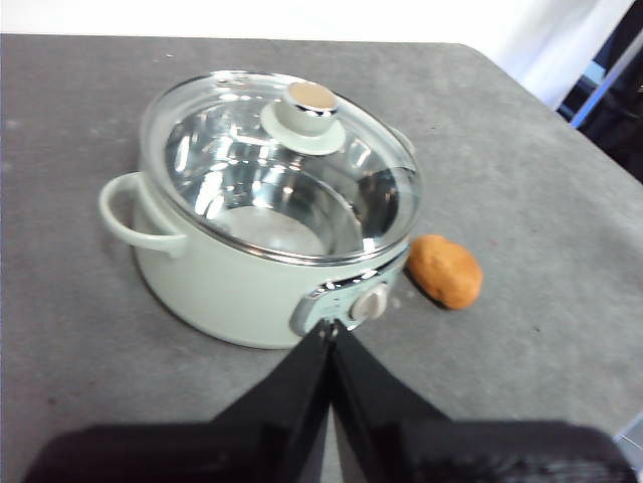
Moving the lid only sideways to close the gap with the orange-brown rounded potato, does it go right or left? right
If things can only be pushed rightward in the camera's view, which of the orange-brown rounded potato or the lid should be pushed to widen the gap between them? the orange-brown rounded potato
